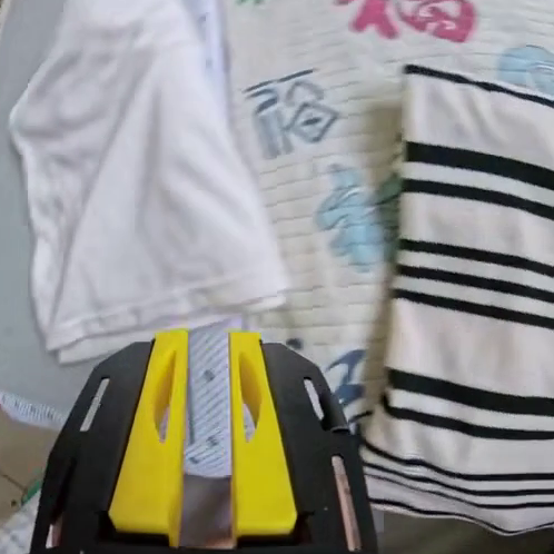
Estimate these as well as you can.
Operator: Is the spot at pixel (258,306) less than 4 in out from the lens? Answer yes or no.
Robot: No.
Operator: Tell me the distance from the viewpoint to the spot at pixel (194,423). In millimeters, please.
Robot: 244 mm.
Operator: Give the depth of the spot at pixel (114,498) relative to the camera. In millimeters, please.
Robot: 48 mm.
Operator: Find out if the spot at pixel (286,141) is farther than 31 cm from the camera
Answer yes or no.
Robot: No.
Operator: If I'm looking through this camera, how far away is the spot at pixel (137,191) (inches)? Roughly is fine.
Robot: 9 in.
